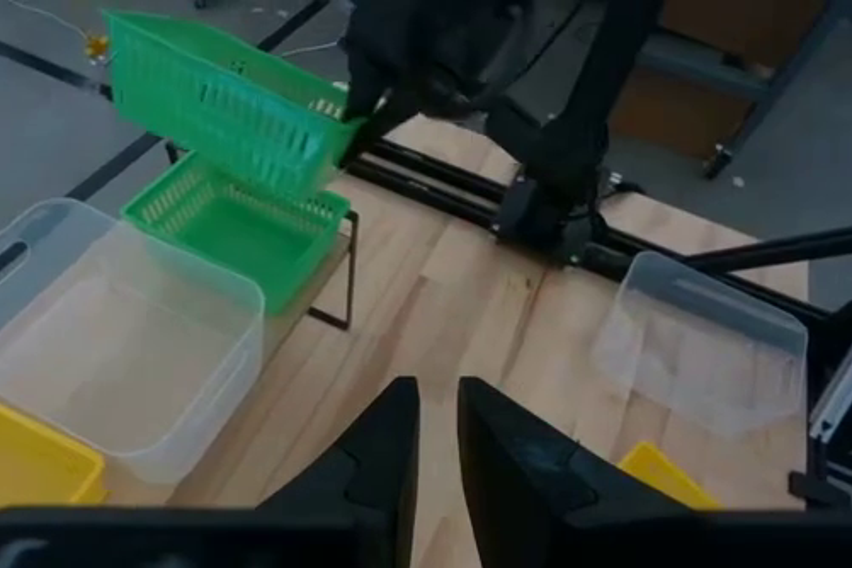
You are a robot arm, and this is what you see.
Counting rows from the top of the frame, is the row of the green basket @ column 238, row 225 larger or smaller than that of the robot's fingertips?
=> smaller
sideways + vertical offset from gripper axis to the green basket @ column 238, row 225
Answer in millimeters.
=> 154 left, 42 down
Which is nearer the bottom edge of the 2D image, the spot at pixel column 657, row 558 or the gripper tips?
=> the spot at pixel column 657, row 558
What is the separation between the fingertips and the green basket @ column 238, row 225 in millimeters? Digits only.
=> 430
